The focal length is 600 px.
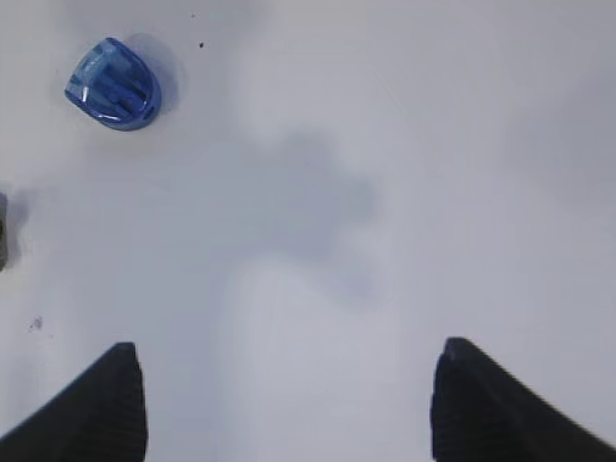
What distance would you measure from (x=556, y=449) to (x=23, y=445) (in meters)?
0.070

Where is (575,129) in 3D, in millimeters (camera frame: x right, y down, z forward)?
(130, -49, 297)

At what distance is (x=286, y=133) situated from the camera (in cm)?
29.4

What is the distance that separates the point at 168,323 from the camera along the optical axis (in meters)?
0.290

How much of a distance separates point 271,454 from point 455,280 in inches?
4.81

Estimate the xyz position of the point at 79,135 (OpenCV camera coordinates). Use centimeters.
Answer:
(-11.2, -4.7, 29.2)

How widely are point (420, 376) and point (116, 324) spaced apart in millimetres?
149

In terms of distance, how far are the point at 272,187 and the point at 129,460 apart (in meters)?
0.196

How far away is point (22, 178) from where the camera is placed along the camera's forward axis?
0.291 metres

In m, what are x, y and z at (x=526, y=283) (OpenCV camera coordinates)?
(0.106, 0.025, 0.295)

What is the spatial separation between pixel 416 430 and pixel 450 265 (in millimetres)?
82

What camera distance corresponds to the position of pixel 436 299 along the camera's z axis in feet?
0.963

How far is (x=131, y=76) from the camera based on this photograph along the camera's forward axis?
0.914ft

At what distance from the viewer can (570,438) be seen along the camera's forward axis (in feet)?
0.271

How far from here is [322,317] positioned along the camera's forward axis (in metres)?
0.292

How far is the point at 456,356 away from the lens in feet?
0.354

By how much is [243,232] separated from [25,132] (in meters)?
0.118

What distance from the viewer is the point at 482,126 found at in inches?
11.66
